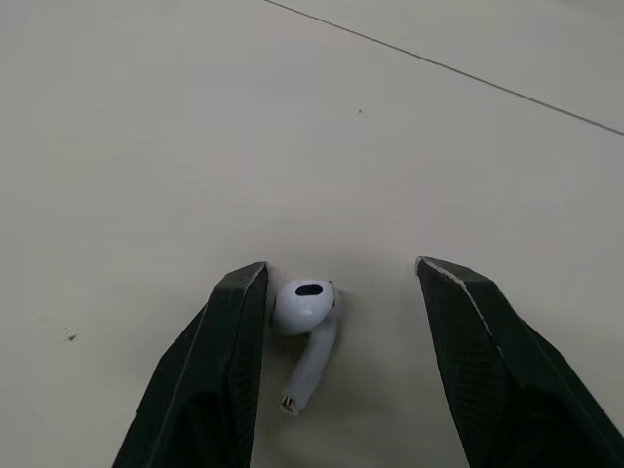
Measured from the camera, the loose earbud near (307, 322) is 88 millimetres away.
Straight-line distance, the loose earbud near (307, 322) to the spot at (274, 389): 19 millimetres.
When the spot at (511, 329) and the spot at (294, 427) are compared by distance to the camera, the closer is the spot at (511, 329).
